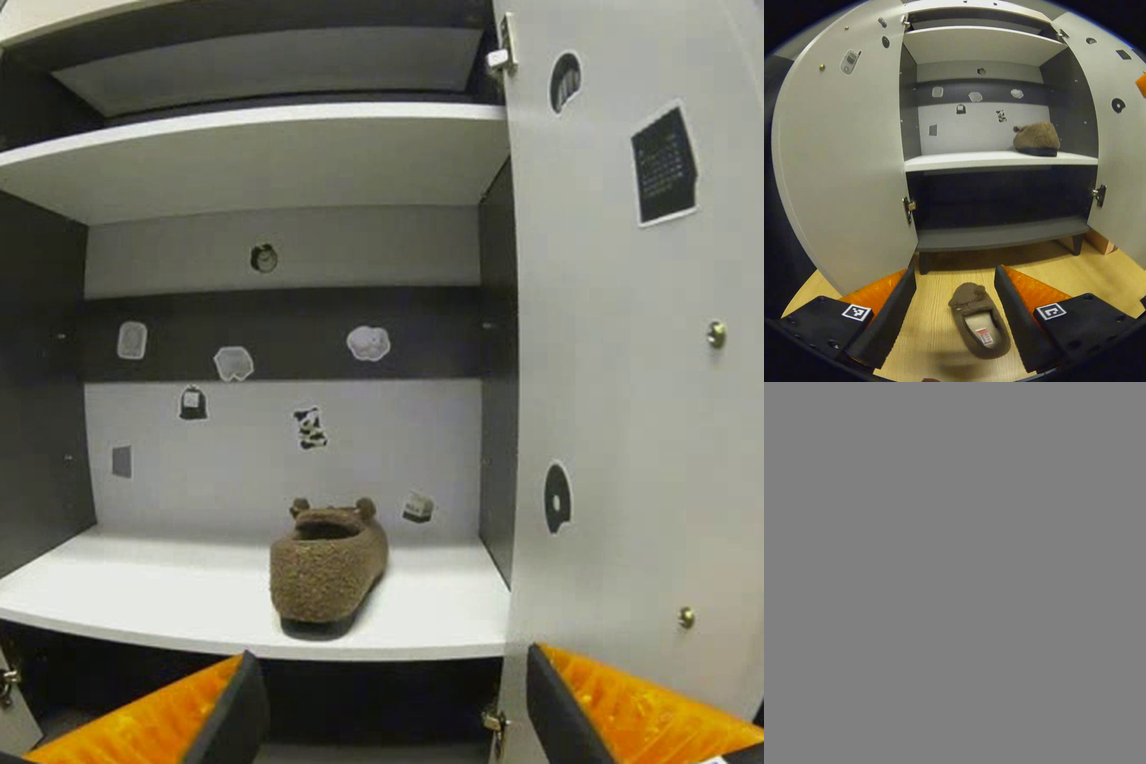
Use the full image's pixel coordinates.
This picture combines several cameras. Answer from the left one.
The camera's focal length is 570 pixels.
**Can you tell if pixel (679, 198) is closer to the camera than pixel (738, 106)? Answer yes or no.**
no

**What's the depth to pixel (454, 637)?**
15.1 inches

**Distance from pixel (155, 340) to pixel (454, 637)?**
20.2 inches

**Range to pixel (155, 340)?**
25.4 inches

